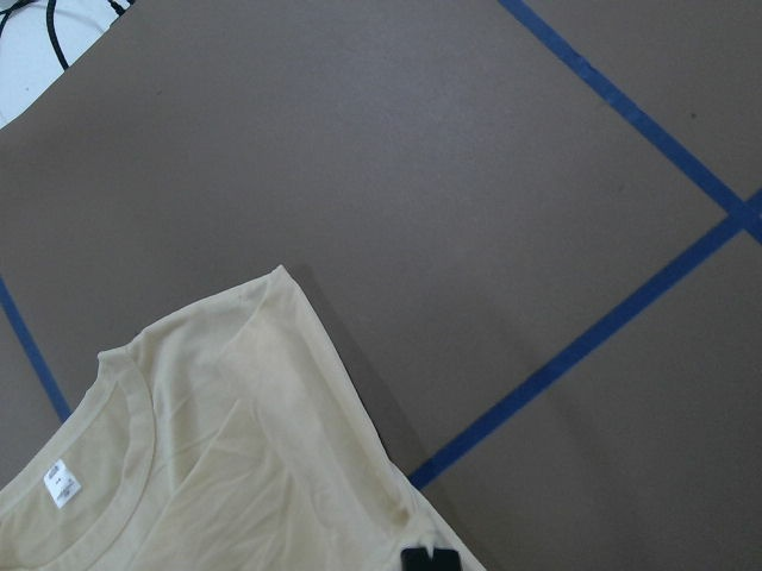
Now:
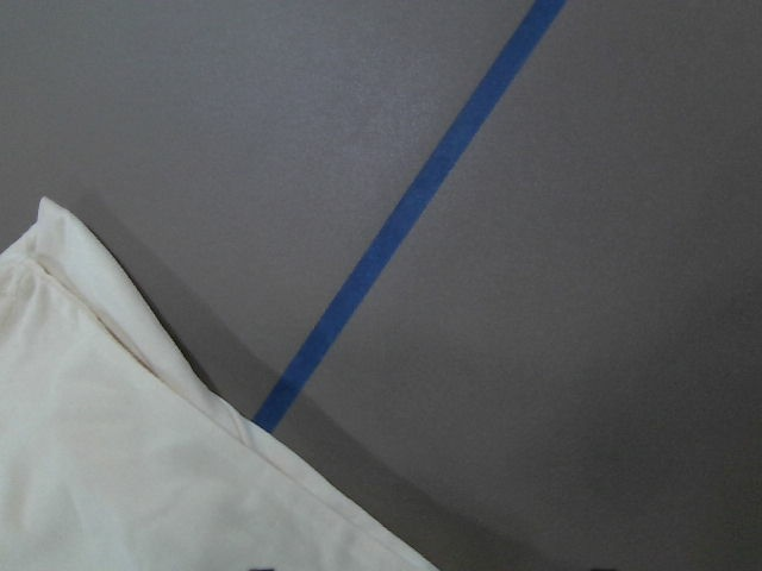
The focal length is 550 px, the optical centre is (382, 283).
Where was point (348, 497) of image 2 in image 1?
[466, 547]
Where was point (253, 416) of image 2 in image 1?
[408, 474]
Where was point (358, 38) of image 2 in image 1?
[541, 232]
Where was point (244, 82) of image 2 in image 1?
[446, 229]
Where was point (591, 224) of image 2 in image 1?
[670, 425]
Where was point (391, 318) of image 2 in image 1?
[522, 440]
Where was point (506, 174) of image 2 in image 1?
[624, 372]
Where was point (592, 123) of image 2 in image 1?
[689, 359]
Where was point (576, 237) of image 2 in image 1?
[658, 430]
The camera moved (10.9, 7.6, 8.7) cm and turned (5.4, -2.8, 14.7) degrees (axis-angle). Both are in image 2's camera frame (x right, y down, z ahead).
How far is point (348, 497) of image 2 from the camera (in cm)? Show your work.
Same point in image 1: (466, 547)
Lens distortion: small
Corrected for the turn = (466, 547) rotated by (-5.4, 2.8, -14.7) degrees = (574, 581)
Shift in x = 574 - 348 = 226 px
Pixels from centre = 574 - 382 = 192 px
Depth = (focal length * move right - pixels from centre * move ahead) / shift = (550 * 10.9 - 192 * 8.7) / 226 = (5995 - 1670.4) / 226 = 4324.6 / 226 = 19.1 cm
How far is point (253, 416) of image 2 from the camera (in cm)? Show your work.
Same point in image 1: (408, 474)
Lens distortion: small
Corrected for the turn = (408, 474) rotated by (-5.4, 2.8, -14.7) degrees = (493, 518)
Shift in x = 493 - 253 = 240 px
Pixels from centre = 493 - 382 = 111 px
Depth = (focal length * move right - pixels from centre * move ahead) / shift = (550 * 10.9 - 111 * 8.7) / 240 = (5995 - 965.7) / 240 = 5029.3 / 240 = 21.0 cm
